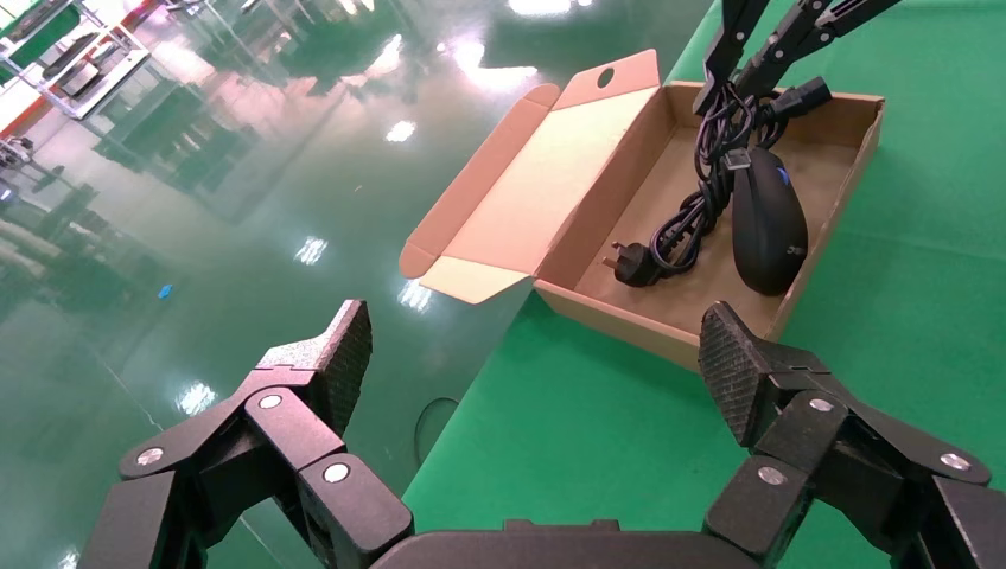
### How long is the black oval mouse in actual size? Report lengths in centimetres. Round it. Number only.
10

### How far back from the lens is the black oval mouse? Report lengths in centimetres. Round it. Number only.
34

